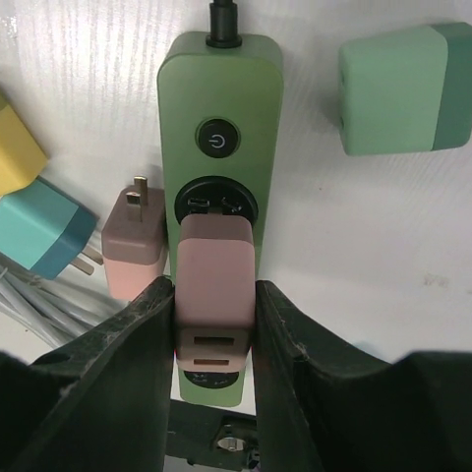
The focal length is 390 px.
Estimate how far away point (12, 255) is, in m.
0.204
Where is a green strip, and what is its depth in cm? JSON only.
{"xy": [469, 44], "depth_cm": 12.4}
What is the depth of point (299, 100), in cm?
16.4
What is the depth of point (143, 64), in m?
0.160
